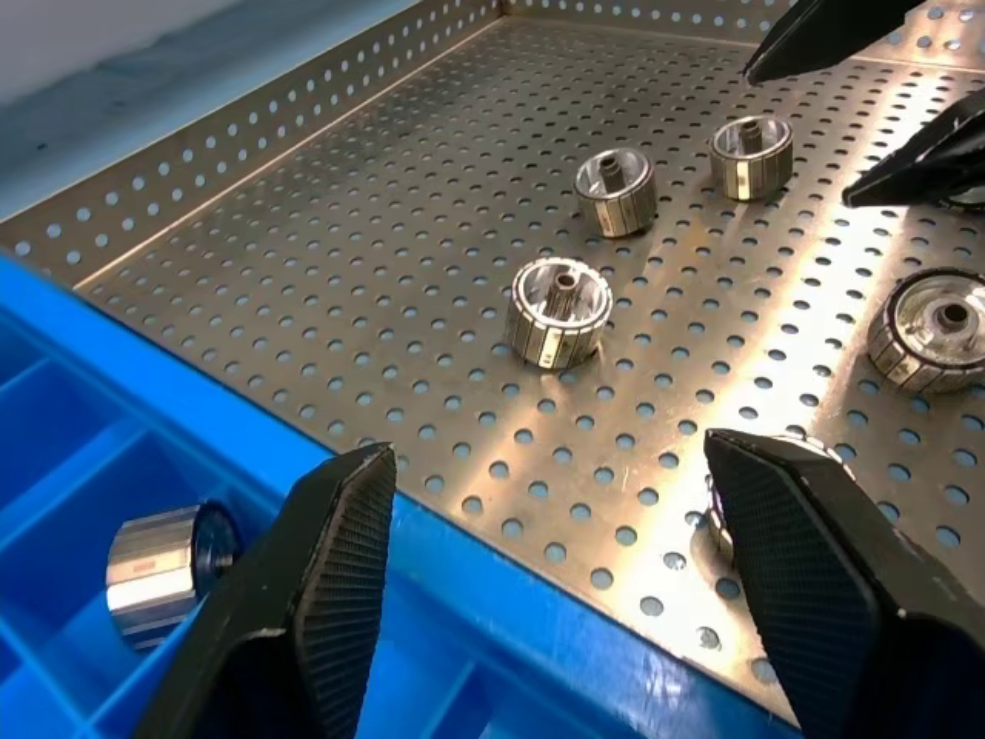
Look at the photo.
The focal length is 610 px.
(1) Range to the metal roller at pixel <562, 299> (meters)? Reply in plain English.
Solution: The metal roller at pixel <562, 299> is at a depth of 0.267 meters.
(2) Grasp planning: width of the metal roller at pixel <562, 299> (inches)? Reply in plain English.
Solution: For the metal roller at pixel <562, 299>, the width is 1.7 inches.
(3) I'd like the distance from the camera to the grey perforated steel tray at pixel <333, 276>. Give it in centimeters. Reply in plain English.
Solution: From the viewpoint of this photo, the grey perforated steel tray at pixel <333, 276> is 35.1 centimeters away.
